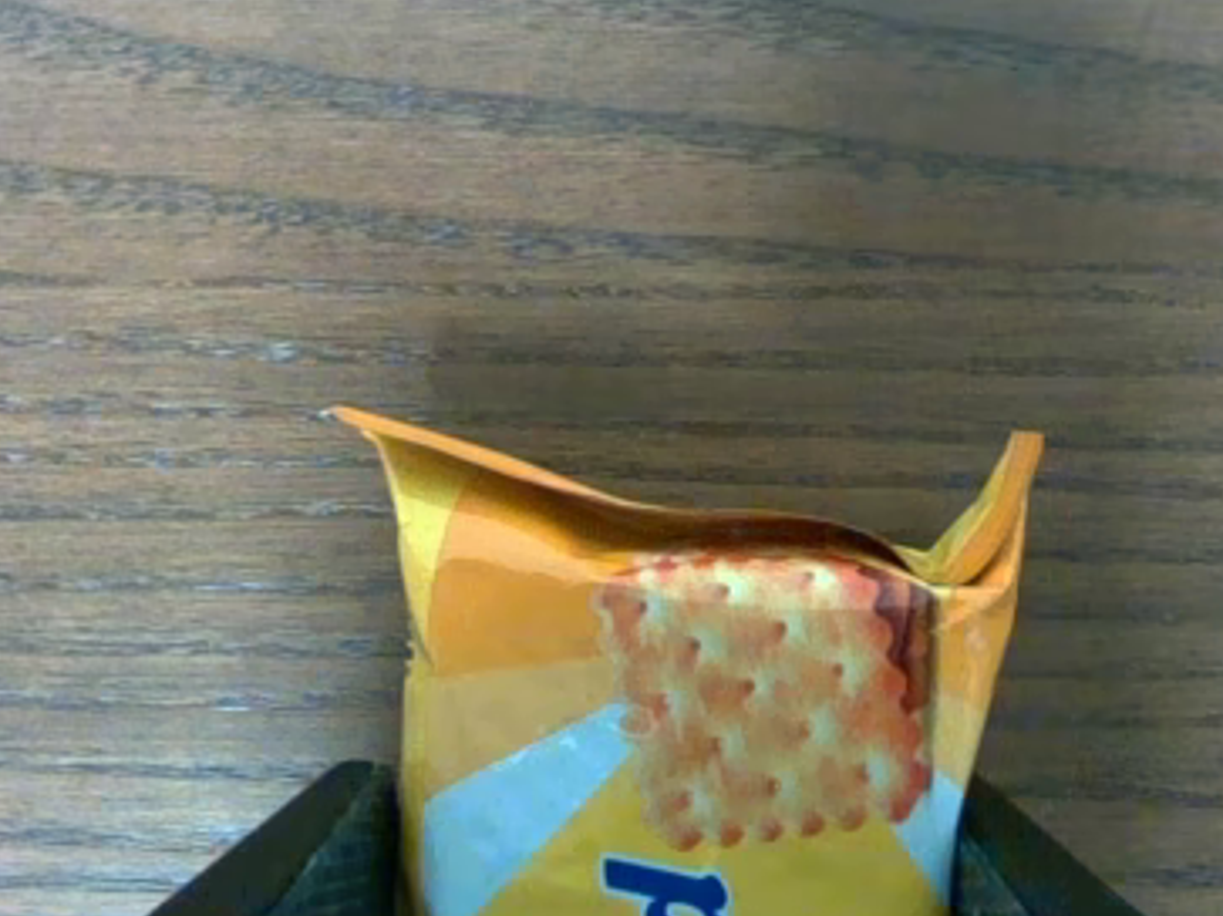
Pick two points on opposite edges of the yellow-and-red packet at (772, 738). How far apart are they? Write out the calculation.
Real size ~ 4.3 cm
Opposite edges: (405, 726), (974, 746)
Size in pixels = sqrt((974 - 405)**2 + (746 - 726)**2) = 569 px
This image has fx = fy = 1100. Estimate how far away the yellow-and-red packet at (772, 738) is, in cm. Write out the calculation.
Depth = focal length * real size / size in pixels = 1100 * 4.3 / 569 = 8.3 cm
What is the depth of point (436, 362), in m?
0.114
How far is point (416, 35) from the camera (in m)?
0.119
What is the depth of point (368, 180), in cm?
11.6
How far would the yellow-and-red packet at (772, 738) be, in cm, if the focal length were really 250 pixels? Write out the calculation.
Depth = focal length * real size / size in pixels = 250 * 4.3 / 569 = 1.9 cm
